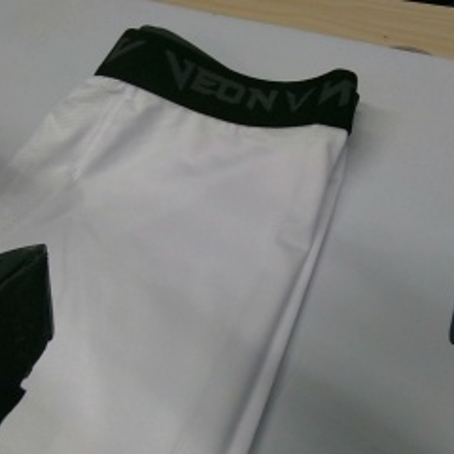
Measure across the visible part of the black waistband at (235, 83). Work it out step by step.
Actual span: about 14.2 cm
Endpoints: (108, 55), (354, 110)
Span in the image = sqrt((354 - 108)^2 + (110 - 55)^2) = 252 px
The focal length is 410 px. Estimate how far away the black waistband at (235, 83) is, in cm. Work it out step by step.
Distance = focal length * actual span / span in the image = 410 * 14.2 / 252 = 23.1 cm
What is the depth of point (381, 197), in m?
0.20
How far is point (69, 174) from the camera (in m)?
0.24
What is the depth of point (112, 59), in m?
0.24
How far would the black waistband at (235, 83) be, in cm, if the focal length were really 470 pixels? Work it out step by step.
Distance = focal length * actual span / span in the image = 470 * 14.2 / 252 = 26.5 cm
